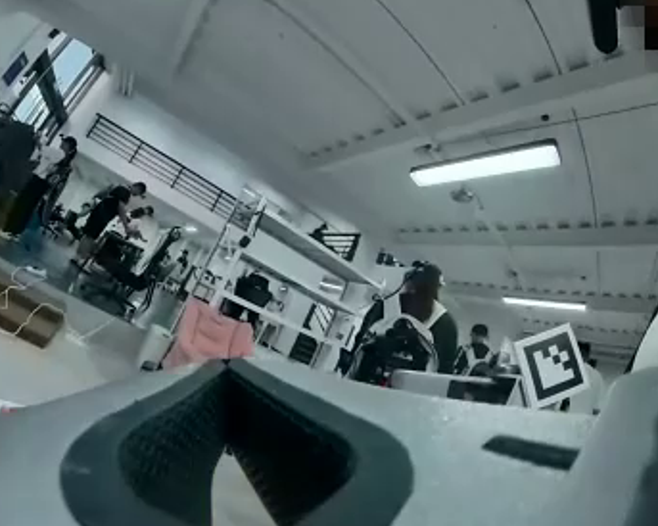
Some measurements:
Of the two, the point at (x=116, y=325) and the point at (x=367, y=22), the farther is the point at (x=116, y=325).
Along the camera's viewing axis, the point at (x=150, y=252) is 273 cm out.
Between the point at (x=144, y=29) and the point at (x=114, y=143), the more distant from the lens is the point at (x=114, y=143).
Straight-line distance, the point at (x=367, y=22) to the point at (x=350, y=152): 143 cm.
